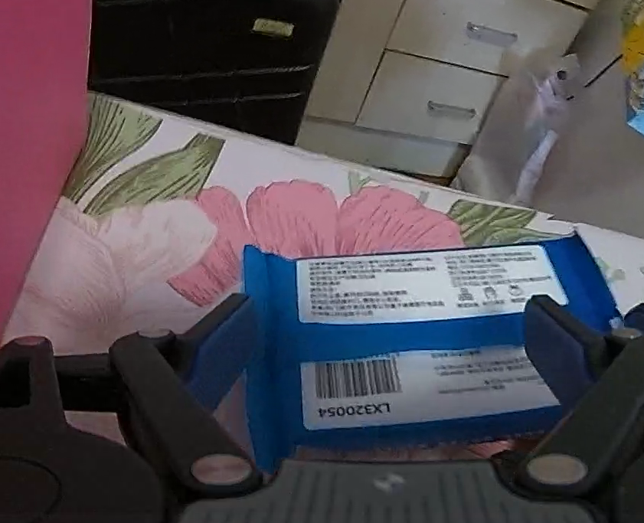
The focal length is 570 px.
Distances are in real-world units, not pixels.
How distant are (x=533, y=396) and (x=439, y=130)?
1.029 meters

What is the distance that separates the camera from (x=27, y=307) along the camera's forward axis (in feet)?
0.573

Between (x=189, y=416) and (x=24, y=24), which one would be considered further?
(x=24, y=24)

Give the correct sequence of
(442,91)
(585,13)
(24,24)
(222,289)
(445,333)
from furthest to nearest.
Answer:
(442,91)
(585,13)
(222,289)
(445,333)
(24,24)

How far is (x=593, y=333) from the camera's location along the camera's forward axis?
10.5cm

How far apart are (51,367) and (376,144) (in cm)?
110.5

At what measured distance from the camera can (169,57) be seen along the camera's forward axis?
66.8 centimetres

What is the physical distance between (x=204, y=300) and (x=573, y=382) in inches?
5.08

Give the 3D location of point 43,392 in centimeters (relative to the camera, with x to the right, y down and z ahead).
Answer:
(-4.4, 2.2, 8.1)

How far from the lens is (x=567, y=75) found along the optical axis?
3.032 feet

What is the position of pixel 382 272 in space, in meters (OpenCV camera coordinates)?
(0.020, 0.004, 0.192)

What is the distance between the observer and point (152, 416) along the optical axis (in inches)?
3.08

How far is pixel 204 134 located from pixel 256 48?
474mm

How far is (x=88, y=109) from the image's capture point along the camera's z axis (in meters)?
0.228

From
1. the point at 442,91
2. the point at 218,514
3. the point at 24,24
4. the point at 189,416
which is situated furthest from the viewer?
the point at 442,91

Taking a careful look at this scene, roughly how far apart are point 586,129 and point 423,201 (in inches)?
31.22

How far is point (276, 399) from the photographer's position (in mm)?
163

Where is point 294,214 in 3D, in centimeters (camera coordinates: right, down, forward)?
(-1.1, -1.9, 23.0)

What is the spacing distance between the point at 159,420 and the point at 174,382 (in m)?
0.011

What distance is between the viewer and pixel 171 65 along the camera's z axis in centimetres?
67.9

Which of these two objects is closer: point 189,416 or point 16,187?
point 189,416

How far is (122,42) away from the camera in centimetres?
64.8

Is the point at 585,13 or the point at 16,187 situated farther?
the point at 585,13
